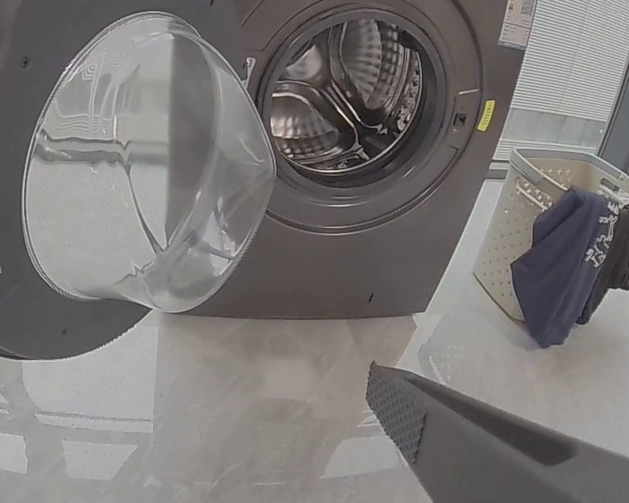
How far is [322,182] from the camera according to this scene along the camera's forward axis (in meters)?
0.748

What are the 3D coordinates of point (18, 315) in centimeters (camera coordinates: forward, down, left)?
(29.2, 6.4, 23.8)

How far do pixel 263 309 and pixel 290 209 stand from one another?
9.57 inches

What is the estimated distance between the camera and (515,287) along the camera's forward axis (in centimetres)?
97.1

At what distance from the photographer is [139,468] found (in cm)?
57.8

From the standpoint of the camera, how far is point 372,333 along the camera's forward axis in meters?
0.947

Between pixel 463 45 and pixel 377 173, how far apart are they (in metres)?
0.260

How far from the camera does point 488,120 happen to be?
28.64 inches

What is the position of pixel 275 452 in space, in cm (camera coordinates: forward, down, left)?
(67.3, 32.7, 4.7)

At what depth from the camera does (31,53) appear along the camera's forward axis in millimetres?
205

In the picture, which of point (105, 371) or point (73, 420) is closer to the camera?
point (73, 420)

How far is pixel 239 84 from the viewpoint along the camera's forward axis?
407 millimetres

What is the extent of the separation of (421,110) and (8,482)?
885 millimetres

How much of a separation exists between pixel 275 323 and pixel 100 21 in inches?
28.52

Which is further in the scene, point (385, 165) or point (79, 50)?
point (385, 165)

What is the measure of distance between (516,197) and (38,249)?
1.025m

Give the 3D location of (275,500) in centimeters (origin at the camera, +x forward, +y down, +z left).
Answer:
(60.9, 37.5, 3.6)

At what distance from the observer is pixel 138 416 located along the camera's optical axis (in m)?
0.643

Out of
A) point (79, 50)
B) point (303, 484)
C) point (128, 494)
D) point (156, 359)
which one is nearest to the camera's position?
point (79, 50)

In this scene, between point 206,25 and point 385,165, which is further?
point 385,165

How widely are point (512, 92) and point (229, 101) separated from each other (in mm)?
552

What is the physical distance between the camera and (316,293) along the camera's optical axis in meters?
0.869

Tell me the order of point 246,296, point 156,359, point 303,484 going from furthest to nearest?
point 246,296 → point 156,359 → point 303,484
